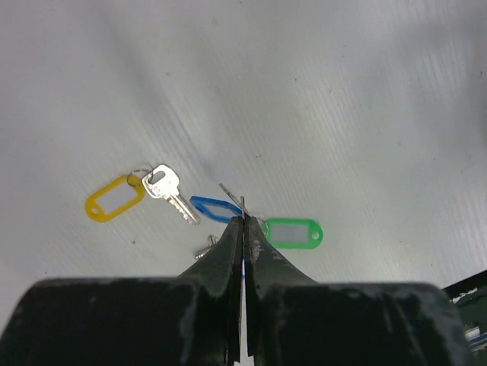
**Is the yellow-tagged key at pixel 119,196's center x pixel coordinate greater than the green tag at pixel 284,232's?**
no

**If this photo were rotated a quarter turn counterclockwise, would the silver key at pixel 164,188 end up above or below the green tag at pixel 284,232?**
below

